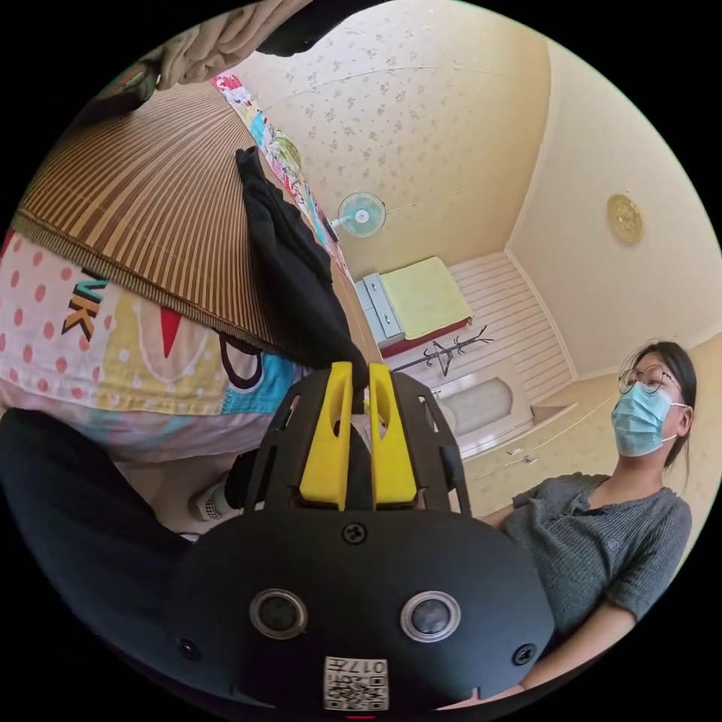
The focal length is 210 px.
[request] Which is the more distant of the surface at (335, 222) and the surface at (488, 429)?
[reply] The surface at (488, 429)
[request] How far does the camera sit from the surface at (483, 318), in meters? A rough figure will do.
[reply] 2.7 metres
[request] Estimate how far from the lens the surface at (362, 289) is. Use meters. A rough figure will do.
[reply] 2.6 metres
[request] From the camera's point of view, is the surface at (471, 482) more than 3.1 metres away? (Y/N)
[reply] N
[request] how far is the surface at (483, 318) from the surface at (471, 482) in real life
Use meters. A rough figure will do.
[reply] 2.3 metres
